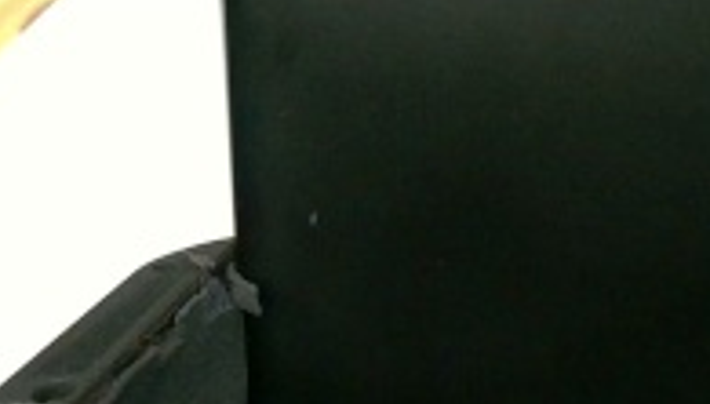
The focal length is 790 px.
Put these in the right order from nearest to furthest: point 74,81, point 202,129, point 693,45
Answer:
point 693,45, point 202,129, point 74,81

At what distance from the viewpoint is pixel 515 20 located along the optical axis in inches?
3.05

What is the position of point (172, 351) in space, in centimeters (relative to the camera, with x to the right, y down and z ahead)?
(-1.6, 1.4, 7.5)

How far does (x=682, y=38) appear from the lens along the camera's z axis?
7.4 cm

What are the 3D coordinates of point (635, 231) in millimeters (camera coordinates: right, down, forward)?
(28, 3, 76)

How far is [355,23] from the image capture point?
82mm

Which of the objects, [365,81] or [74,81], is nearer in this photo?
[365,81]

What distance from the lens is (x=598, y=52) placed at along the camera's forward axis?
76mm

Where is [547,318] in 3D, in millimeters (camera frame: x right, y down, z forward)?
(20, 12, 78)

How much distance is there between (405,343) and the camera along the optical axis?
8.1cm

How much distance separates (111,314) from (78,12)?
0.353 meters

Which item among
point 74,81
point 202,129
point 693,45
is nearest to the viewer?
point 693,45

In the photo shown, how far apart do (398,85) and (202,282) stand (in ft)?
0.093

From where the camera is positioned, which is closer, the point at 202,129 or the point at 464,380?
the point at 464,380

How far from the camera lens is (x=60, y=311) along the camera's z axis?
29.8cm

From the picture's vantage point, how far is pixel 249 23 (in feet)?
0.278

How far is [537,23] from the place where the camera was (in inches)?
3.03

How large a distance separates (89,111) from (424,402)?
305 mm

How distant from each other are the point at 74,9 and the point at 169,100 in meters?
0.092

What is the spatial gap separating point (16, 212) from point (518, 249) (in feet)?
0.959

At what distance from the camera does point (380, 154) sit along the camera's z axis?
0.269 feet

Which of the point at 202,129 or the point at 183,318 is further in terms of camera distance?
the point at 202,129
